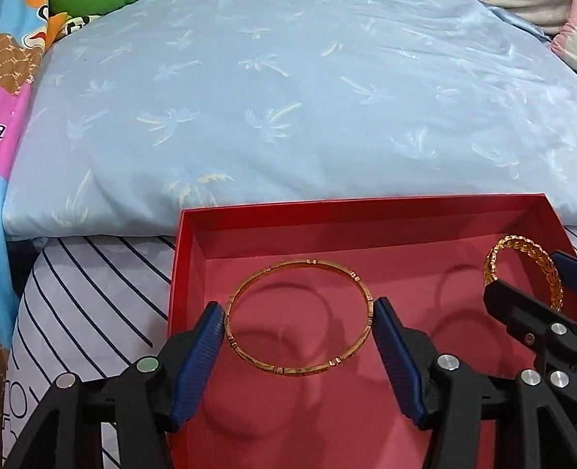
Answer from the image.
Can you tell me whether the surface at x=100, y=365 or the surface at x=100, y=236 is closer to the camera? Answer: the surface at x=100, y=365
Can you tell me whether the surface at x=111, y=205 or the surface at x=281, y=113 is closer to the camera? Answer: the surface at x=111, y=205
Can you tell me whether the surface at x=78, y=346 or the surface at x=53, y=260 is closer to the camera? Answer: the surface at x=78, y=346
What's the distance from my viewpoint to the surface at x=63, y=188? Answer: 16.3 centimeters
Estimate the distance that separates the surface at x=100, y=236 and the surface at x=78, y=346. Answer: 8.0 centimeters
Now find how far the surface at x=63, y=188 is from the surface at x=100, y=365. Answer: 11.9 centimeters
